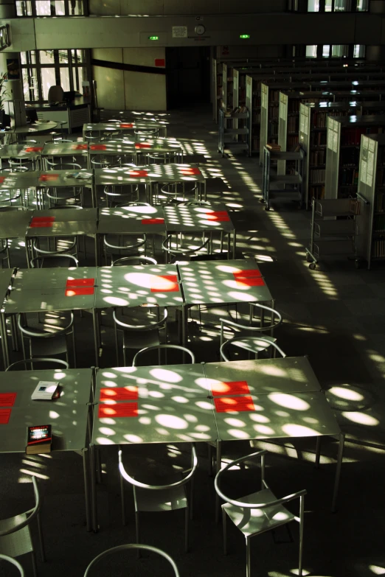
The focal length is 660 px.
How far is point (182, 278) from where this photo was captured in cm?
681

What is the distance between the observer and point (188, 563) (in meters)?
4.32

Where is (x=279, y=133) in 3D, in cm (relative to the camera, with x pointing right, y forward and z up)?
(172, 1302, 306)

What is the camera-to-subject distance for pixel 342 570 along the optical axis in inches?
168

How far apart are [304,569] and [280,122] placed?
32.9ft

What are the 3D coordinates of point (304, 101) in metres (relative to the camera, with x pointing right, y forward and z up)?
(2.11, 12.44, 3.51)

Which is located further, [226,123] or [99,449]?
[226,123]

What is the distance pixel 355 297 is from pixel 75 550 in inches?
197

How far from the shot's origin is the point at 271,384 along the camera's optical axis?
496 cm

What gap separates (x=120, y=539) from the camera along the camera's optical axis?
4.51 m

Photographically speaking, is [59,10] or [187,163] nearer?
[187,163]

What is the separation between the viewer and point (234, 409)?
4703 millimetres

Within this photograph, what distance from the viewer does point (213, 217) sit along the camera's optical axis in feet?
28.2

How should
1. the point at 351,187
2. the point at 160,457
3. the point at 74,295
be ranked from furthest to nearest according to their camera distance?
1. the point at 351,187
2. the point at 74,295
3. the point at 160,457

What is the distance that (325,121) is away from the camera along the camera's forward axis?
11.4 m

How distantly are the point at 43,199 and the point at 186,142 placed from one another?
6.07 meters

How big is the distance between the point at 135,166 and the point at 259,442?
677cm

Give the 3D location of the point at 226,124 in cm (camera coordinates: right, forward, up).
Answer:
(96, 1853, 458)

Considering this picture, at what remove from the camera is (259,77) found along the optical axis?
1555cm

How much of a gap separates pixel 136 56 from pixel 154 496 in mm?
19726

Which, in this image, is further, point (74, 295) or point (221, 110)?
point (221, 110)

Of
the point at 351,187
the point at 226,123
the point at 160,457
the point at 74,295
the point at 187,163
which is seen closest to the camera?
the point at 160,457

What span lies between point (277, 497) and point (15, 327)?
365cm
